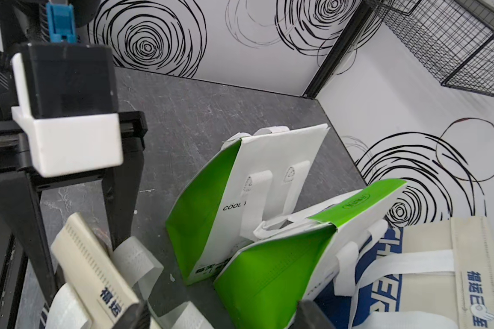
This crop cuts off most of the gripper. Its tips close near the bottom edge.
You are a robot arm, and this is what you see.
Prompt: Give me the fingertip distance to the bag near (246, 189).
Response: Roughly 204 mm.

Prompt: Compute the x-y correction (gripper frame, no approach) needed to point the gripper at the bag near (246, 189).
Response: 22 mm right; 77 mm down.

